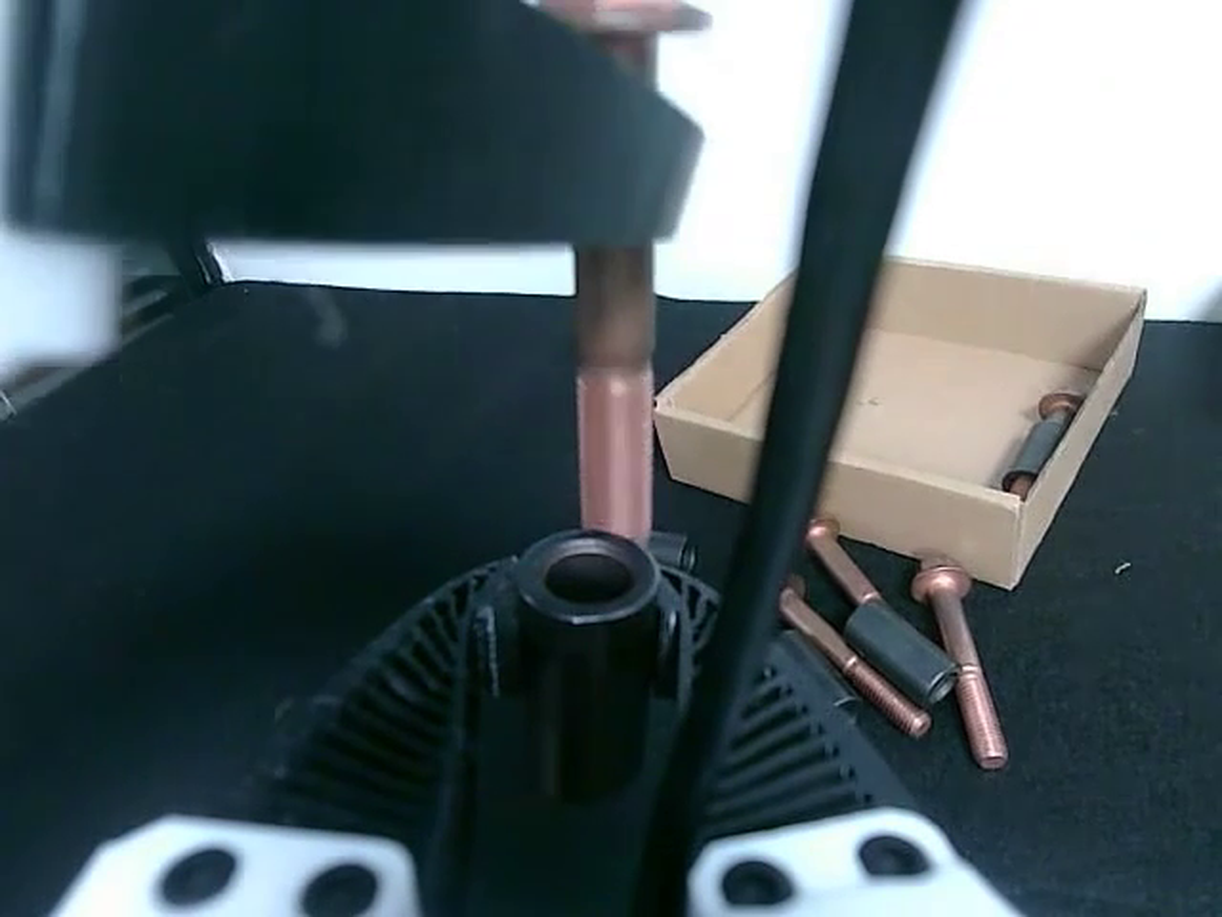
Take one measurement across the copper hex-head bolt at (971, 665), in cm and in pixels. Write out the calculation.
Real span ≈ 7.2 cm
Edge pixels: (929, 556), (1008, 761)
Apparent span = √((1008 − 929)² + (761 − 556)²) = 220 px
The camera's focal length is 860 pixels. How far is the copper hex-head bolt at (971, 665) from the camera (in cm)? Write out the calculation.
Distance from the camera = focal length × real span ÷ apparent span = 860 × 7.2 ÷ 220 = 28.1 cm
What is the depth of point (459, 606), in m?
0.113
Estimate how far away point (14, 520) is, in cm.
44.4
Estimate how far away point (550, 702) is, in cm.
11.8
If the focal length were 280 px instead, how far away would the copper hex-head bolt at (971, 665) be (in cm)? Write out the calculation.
Distance from the camera = focal length × real span ÷ apparent span = 280 × 7.2 ÷ 220 = 9.2 cm
